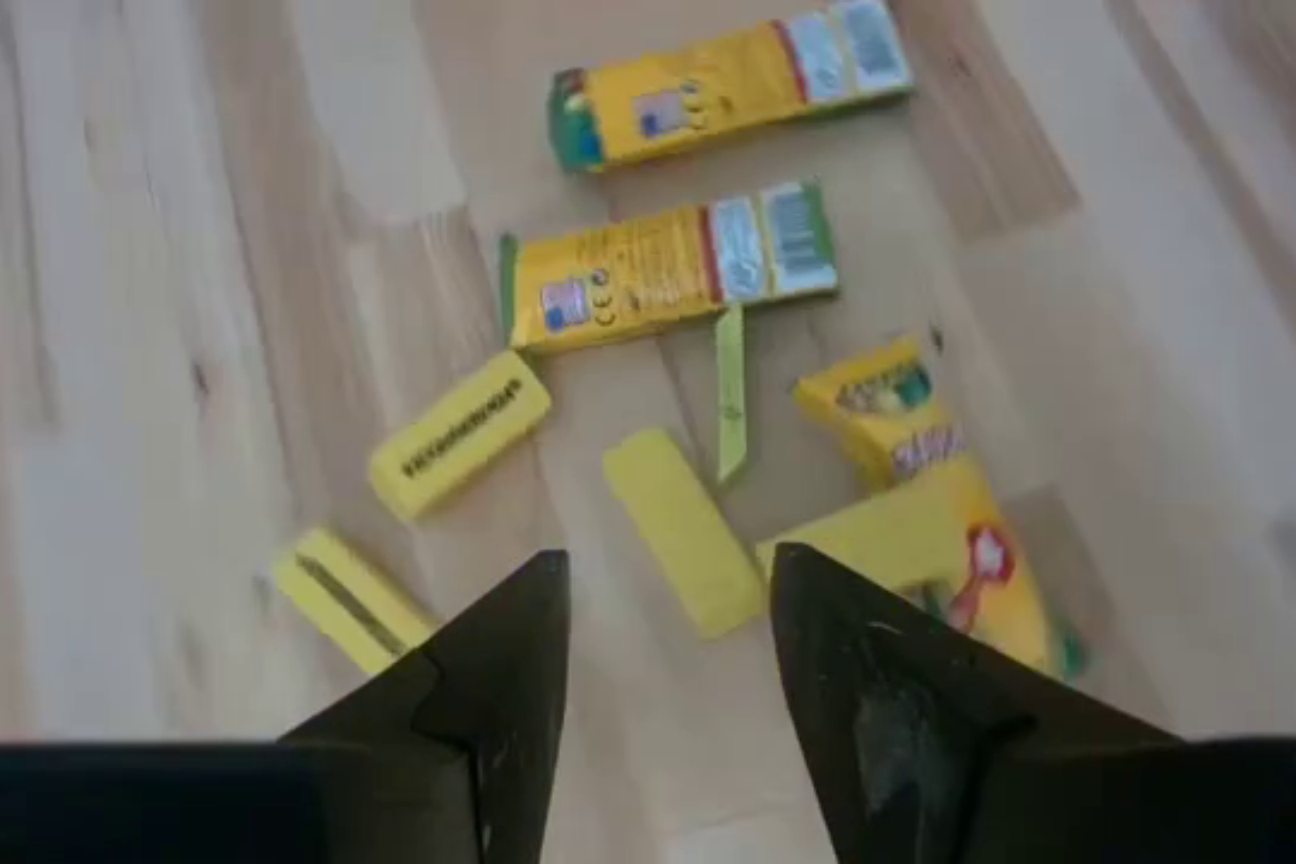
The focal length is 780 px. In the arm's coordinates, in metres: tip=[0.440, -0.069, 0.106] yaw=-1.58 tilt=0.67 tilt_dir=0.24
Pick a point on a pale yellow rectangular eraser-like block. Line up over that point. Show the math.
Pale yellow rectangular eraser-like block: pixel (344, 596)
Going straight down, the gripper lands at: (725, 624)
Error right in the image ≈ -0.110 m
Error up in the image ≈ 0.009 m
Image right, in the arm's axes = (cos(yaw), sin(yaw)) = (cos(-1.58), sin(-1.58)) = (-0.009, -1.000)
Image up, in the arm's axes = (-sin(yaw), cos(yaw)) = (1.000, -0.009)
Move = error right × image right + error up × image up = -0.110 × (-0.009, -1.000) + 0.009 × (1.000, -0.009) = (0.010, 0.110) m
New position = tip + move = (0.440, -0.069) + (0.010, 0.110) = (0.450, 0.041) m
Distance to move = √(0.010² + 0.110²) = 0.110 m
Lined up before the move (within 0.02 m)? 0.110 ≥ 0.02, so no
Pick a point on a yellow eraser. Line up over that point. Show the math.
Yellow eraser: pixel (476, 421)
Going straight down, the gripper lands at: (725, 624)
Error right in the image ≈ -0.071 m
Error up in the image ≈ 0.059 m
Image right, in the arm's axes = (cos(yaw), sin(yaw)) = (cos(-1.58), sin(-1.58)) = (-0.009, -1.000)
Image up, in the arm's axes = (-sin(yaw), cos(yaw)) = (1.000, -0.009)
Move = error right × image right + error up × image up = -0.071 × (-0.009, -1.000) + 0.059 × (1.000, -0.009) = (0.060, 0.070) m
New position = tip + move = (0.440, -0.069) + (0.060, 0.070) = (0.500, 0.001) m
Distance to move = √(0.060² + 0.070²) = 0.092 m
Lined up before the move (within 0.02 m)? 0.092 ≥ 0.02, so no
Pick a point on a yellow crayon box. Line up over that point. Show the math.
Yellow crayon box: pixel (807, 63)
Going straight down, the gripper lands at: (725, 624)
Error right in the image ≈ 0.034 m
Error up in the image ≈ 0.170 m
Image right, in the arm's axes = (cos(yaw), sin(yaw)) = (cos(-1.58), sin(-1.58)) = (-0.009, -1.000)
Image up, in the arm's axes = (-sin(yaw), cos(yaw)) = (1.000, -0.009)
Move = error right × image right + error up × image up = 0.034 × (-0.009, -1.000) + 0.170 × (1.000, -0.009) = (0.170, -0.036) m
New position = tip + move = (0.440, -0.069) + (0.170, -0.036) = (0.610, -0.105) m
Distance to move = √(0.170² + (-0.036)²) = 0.174 m
Lined up before the move (within 0.02 m)? 0.174 ≥ 0.02, so no
